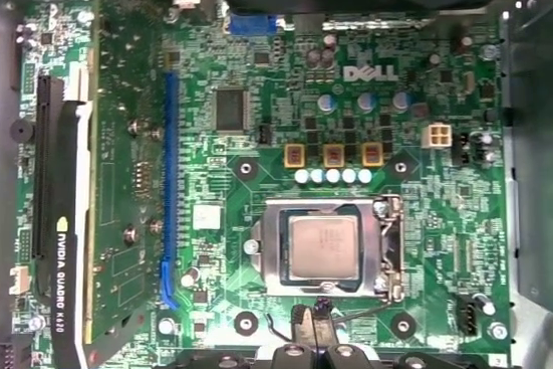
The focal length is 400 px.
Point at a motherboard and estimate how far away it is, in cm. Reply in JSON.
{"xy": [220, 176], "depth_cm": 19.8}
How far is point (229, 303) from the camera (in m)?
0.193
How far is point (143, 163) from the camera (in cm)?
16.3
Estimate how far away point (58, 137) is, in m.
0.130
